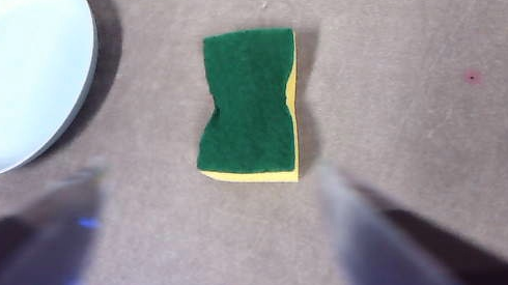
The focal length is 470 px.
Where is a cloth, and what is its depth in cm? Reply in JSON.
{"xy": [250, 102], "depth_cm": 30.9}
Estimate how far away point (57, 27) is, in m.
0.43
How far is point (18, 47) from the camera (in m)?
0.45
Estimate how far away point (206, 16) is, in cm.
38.7
